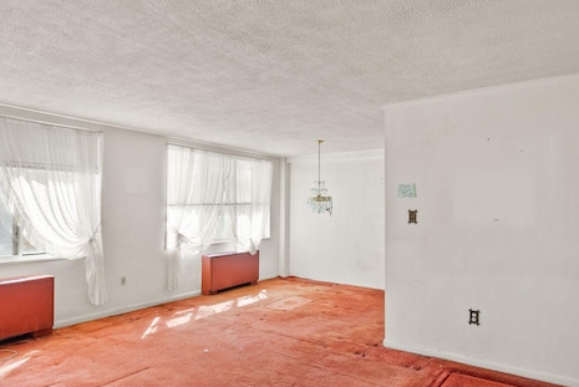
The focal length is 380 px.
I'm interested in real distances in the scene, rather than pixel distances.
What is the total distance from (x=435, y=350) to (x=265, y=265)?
15.1 ft

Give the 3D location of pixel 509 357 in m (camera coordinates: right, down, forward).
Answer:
(1.95, 1.45, 3.19)

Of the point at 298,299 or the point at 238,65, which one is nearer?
the point at 238,65

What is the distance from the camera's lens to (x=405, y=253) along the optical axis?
3844 millimetres

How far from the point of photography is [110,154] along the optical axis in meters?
5.32

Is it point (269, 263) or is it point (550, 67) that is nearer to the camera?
point (550, 67)

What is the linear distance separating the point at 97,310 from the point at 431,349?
414cm

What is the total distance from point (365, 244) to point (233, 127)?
343cm

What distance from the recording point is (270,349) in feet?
12.8

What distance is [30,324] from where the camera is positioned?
434 cm

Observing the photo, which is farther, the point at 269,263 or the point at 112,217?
the point at 269,263

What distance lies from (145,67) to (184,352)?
2.68m

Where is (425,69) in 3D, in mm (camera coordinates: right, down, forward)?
(1066, -970, 2950)

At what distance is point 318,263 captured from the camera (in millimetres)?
7754

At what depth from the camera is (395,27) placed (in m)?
2.27

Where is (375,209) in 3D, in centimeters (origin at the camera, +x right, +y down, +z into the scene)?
(162, 31, 705)

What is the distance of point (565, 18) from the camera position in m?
2.09

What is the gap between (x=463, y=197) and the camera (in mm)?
3492

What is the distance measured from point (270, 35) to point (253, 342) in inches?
122

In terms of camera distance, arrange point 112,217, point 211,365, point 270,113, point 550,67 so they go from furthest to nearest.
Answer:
point 112,217, point 270,113, point 211,365, point 550,67

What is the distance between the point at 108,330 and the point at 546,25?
16.7 ft

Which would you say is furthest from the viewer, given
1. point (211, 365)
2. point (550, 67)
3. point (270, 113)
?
point (270, 113)

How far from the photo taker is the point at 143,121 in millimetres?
4981
